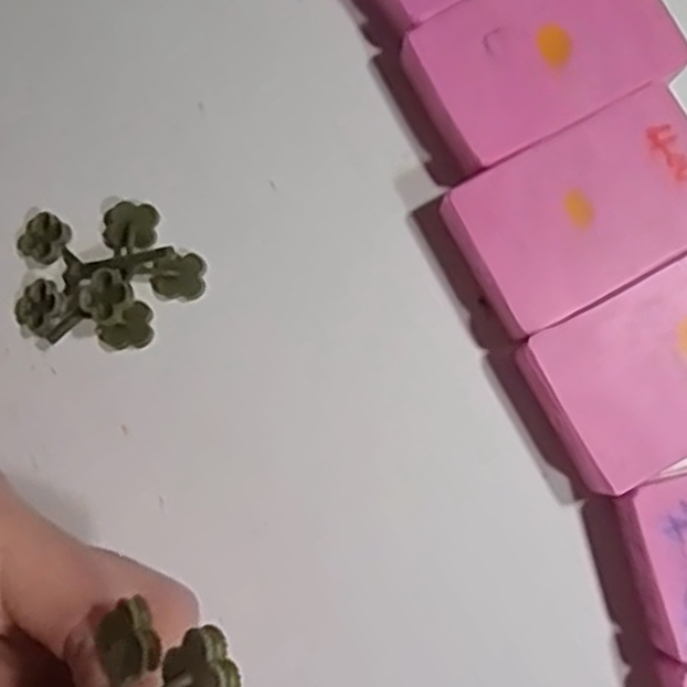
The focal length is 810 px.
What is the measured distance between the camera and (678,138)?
216mm

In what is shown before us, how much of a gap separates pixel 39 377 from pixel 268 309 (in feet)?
0.259

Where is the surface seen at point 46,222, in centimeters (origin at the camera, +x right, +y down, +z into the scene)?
(-8.2, -3.4, 22.3)

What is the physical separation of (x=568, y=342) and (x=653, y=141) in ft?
0.197

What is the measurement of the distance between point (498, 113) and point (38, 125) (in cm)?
14.0

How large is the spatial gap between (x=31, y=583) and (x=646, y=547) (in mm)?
143

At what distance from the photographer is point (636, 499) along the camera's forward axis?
0.205 meters

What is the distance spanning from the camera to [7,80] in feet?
0.813

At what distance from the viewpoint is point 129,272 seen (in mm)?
215

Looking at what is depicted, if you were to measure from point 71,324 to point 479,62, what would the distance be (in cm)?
13.2

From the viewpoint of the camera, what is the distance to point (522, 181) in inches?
8.48

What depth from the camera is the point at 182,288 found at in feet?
0.733

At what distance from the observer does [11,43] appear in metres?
0.248

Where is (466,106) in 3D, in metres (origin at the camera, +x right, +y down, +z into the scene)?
(0.033, -0.065, 0.218)

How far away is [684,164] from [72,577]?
0.180m

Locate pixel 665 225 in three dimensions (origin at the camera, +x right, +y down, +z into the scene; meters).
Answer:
(0.086, -0.032, 0.214)

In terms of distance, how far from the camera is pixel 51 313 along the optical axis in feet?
0.711

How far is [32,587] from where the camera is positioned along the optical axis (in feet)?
0.493
